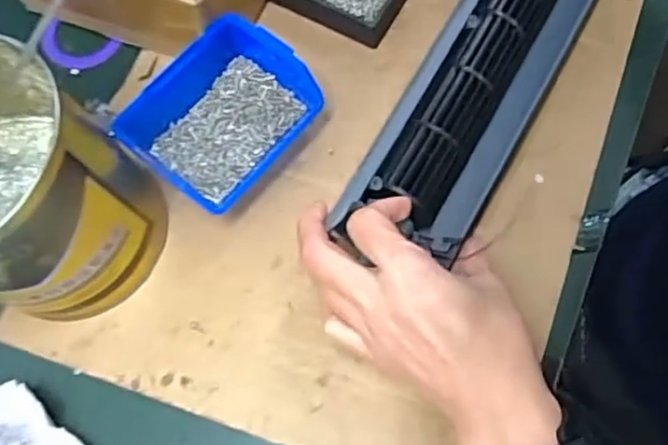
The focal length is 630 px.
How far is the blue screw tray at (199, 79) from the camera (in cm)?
40.8
